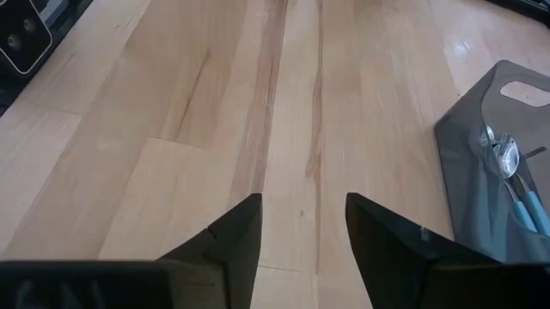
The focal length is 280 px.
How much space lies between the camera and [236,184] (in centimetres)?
20.9

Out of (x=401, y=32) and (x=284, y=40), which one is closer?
(x=284, y=40)

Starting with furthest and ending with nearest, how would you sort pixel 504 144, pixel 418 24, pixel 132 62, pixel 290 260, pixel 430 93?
pixel 418 24
pixel 430 93
pixel 504 144
pixel 132 62
pixel 290 260

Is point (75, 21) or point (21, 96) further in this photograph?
point (75, 21)

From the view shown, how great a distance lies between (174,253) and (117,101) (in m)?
0.194

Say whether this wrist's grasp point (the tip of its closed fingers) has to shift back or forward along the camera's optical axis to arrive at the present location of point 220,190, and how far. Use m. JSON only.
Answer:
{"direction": "forward", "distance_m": 0.095}

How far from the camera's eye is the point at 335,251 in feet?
0.676

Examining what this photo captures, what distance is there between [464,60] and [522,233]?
0.850ft

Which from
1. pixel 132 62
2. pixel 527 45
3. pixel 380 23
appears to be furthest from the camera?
pixel 527 45

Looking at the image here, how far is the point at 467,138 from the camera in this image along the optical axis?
0.942ft

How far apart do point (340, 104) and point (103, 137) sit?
210 millimetres

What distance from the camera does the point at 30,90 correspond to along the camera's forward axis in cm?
20.1

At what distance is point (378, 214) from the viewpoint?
85mm

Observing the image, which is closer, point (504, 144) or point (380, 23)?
point (504, 144)

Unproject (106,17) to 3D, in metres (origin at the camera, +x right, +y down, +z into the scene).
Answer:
(-0.156, -0.127, 0.254)

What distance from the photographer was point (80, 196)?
176mm

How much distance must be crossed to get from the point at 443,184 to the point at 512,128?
120 mm

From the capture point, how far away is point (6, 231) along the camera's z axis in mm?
158

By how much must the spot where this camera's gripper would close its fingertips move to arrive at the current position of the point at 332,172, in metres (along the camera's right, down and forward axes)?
(0.037, -0.004, 0.130)

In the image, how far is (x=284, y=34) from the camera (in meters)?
0.311

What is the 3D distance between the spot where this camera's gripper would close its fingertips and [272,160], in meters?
0.121

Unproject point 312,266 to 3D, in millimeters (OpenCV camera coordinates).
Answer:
(25, 78, 196)

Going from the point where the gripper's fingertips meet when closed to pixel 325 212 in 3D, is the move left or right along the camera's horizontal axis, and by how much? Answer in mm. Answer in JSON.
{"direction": "right", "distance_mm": 28}

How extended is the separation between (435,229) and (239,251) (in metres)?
0.230

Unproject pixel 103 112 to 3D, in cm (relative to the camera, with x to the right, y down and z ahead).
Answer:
(-13.0, -3.2, 20.8)

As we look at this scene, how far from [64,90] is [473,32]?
0.560 m

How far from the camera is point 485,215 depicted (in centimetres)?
24.7
